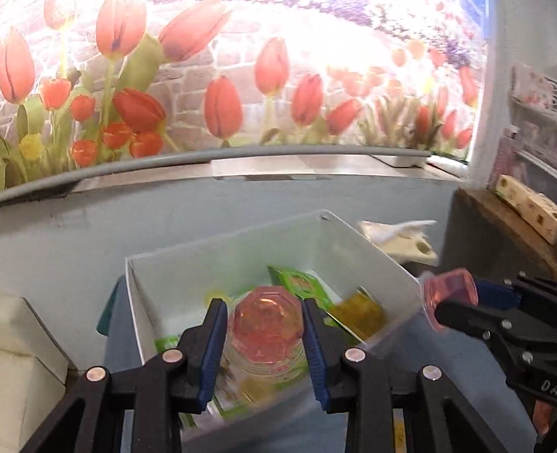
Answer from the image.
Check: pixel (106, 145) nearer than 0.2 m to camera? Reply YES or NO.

NO

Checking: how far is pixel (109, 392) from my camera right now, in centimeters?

5.8 cm

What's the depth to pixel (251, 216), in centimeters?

50.4 cm

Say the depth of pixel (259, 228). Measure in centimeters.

33.8 cm

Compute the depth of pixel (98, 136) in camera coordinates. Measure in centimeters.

31.5 cm

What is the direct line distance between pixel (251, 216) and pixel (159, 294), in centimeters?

24.9 cm

